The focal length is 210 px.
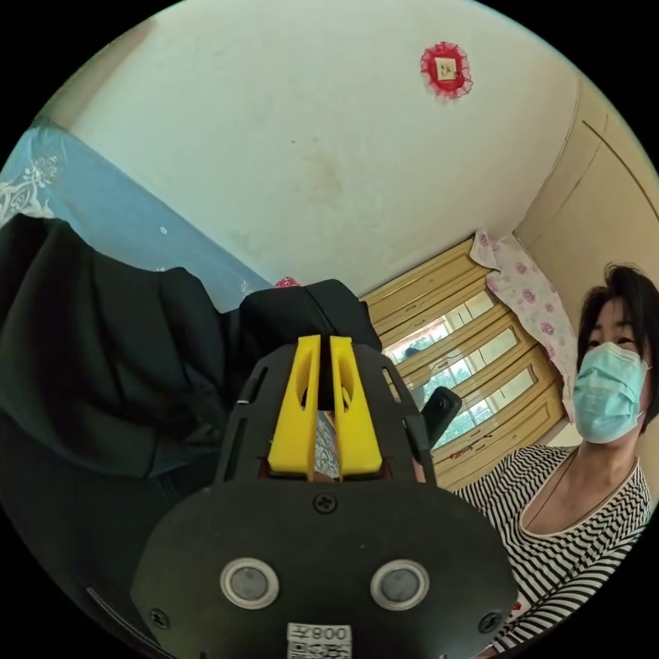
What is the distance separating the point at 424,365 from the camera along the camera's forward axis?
1843 millimetres

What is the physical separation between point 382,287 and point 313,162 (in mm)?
1559

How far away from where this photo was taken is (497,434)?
1425mm

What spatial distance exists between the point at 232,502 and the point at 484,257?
2510mm

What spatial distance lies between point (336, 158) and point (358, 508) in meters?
1.056

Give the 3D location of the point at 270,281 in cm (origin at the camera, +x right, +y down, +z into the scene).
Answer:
(-37.9, -30.9, 128.9)

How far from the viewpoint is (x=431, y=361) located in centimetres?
182.9

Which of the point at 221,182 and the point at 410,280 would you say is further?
the point at 410,280

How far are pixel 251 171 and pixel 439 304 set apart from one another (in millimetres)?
1886

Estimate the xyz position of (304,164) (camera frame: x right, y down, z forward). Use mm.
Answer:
(-96, -687, 712)

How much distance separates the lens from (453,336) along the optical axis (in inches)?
71.04

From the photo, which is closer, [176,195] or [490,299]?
[176,195]

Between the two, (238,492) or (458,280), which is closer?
(238,492)

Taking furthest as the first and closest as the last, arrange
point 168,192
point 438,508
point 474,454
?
point 474,454
point 168,192
point 438,508

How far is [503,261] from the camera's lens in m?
1.707

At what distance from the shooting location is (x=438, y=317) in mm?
1870

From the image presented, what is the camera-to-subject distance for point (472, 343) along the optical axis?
1727mm

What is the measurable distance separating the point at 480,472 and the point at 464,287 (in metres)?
1.848

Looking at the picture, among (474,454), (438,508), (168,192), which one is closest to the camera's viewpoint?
(438,508)

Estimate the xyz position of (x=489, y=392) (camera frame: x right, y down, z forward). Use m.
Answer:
(1.520, 0.564, 1.574)

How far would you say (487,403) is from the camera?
1569 mm

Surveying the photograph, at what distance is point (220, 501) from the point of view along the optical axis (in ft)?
0.134

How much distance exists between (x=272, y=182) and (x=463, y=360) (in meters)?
2.023
